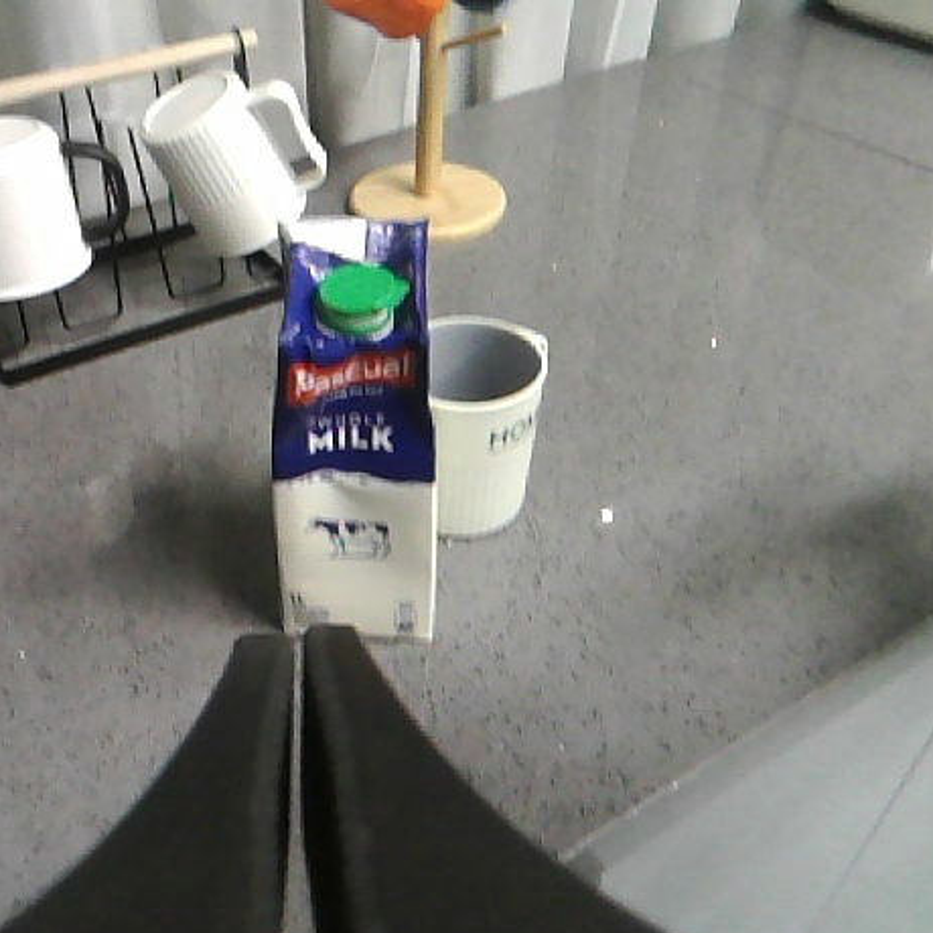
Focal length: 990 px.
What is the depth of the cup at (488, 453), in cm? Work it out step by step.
Actual span ≈ 11.7 cm
Edge pixels: (488, 317), (488, 532)
Span in the image = 532 - 317 = 215 px
Depth = focal length * actual span / span in the image = 990 * 11.7 / 215 = 53.9 cm
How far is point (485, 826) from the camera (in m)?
0.074
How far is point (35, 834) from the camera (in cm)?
42.7
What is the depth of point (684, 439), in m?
0.585
